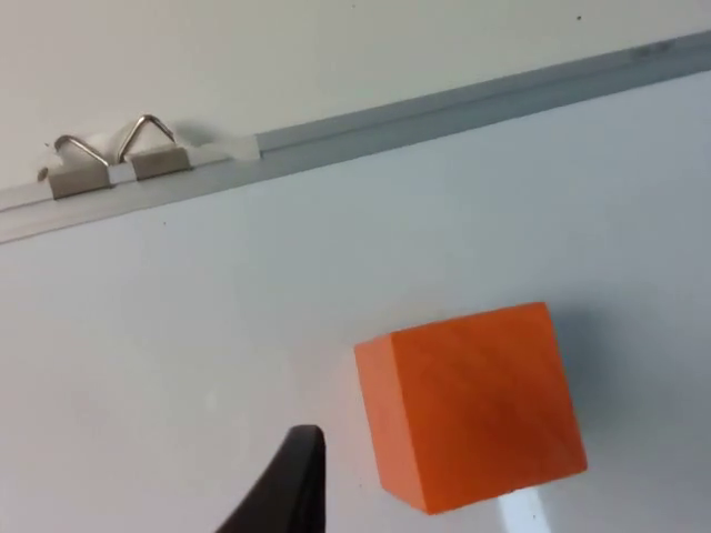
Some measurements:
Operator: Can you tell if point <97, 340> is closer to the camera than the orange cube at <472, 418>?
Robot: no
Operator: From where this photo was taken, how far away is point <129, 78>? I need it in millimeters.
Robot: 260
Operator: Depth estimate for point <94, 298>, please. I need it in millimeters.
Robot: 236
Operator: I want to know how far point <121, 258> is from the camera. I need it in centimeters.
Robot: 24.1
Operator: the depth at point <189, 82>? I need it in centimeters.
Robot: 26.4
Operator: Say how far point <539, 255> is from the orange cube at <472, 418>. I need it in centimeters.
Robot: 10.2
